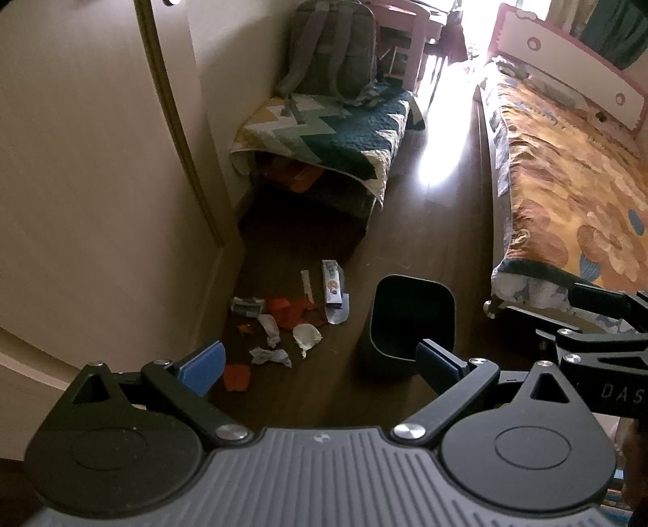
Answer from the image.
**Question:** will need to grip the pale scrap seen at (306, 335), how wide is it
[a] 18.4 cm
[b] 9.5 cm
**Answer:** b

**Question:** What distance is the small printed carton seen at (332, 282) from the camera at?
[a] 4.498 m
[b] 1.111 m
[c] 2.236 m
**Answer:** b

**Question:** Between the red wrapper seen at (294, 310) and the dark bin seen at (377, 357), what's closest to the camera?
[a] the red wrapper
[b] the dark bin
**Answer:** b

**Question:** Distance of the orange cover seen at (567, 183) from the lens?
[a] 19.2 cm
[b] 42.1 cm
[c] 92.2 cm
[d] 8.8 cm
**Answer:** c

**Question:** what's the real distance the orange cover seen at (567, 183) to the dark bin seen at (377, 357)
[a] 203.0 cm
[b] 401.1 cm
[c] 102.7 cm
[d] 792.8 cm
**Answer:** c

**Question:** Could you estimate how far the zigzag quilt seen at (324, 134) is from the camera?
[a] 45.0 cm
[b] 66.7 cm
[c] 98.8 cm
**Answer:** c

